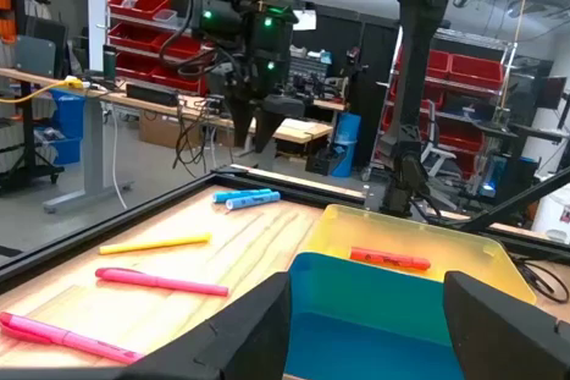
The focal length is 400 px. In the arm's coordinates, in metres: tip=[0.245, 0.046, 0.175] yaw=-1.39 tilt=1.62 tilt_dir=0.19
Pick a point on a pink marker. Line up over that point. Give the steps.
Pink marker: pixel (21, 328)
Where the gripper would land: below the image
Gap right in the image ≈ -0.238 m
Gap up in the image ≈ 0.180 m
Image right, in the arm's axes = (cos(yaw), sin(yaw)) = (cos(-1.39), sin(-1.39)) = (0.180, -0.984)
Image up, in the arm's axes = (-sin(yaw), cos(yaw)) = (0.984, 0.180)
Move = gap right * image right + gap up * image up = -0.238 * (0.180, -0.984) + 0.180 * (0.984, 0.180) = (0.134, 0.267) m
Goal = tip + move = (0.245, 0.046) + (0.134, 0.267) = (0.379, 0.313) m
Distance to move = sqrt(0.134^2 + 0.267^2) = 0.299 m
Lined up already (within 0.02 m)? 0.299 >= 0.02, so no
